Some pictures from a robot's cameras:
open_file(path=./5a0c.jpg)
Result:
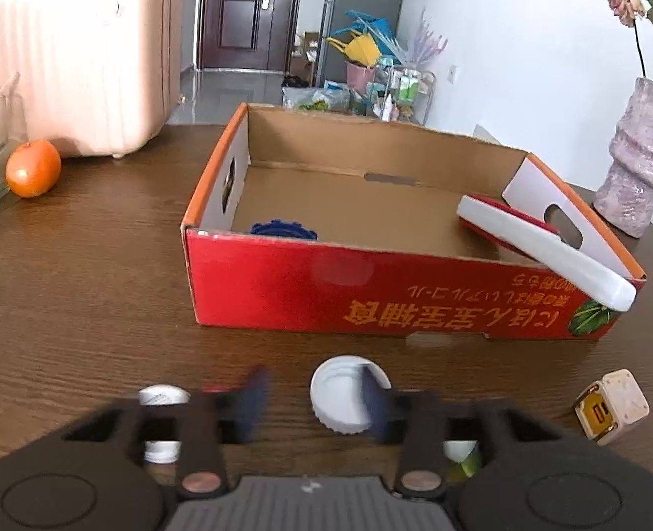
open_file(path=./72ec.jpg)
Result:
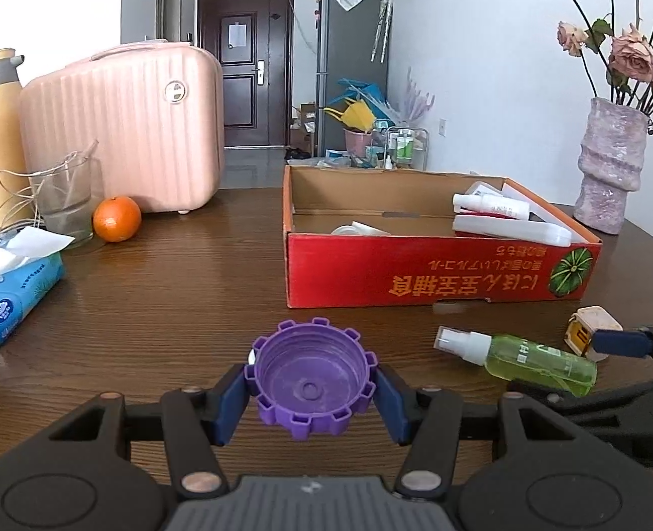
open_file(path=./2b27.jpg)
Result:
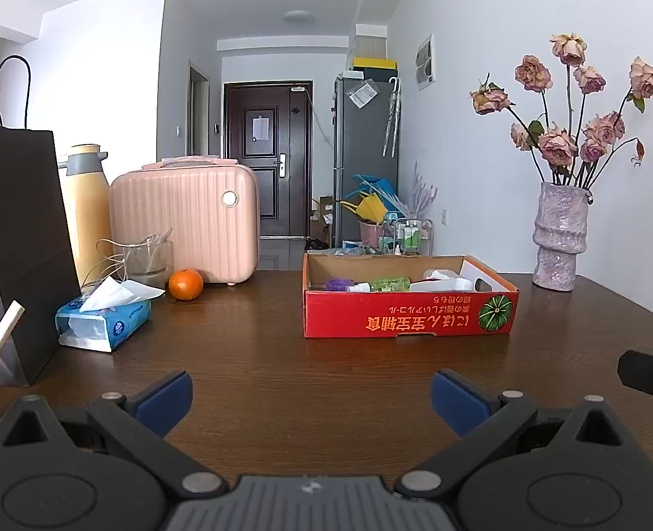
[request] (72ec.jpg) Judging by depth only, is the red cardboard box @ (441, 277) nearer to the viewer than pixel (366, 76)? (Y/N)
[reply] Y.
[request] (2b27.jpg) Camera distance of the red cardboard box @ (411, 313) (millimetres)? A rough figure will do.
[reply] 518 millimeters.
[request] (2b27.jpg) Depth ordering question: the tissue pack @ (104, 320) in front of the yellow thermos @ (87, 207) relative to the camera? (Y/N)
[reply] Y.
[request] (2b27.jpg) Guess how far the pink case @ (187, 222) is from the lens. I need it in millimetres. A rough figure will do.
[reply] 686 millimeters.
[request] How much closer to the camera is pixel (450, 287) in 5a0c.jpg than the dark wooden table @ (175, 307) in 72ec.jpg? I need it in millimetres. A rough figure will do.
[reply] 114 millimeters.
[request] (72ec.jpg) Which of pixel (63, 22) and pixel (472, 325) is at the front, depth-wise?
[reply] Pixel (472, 325).
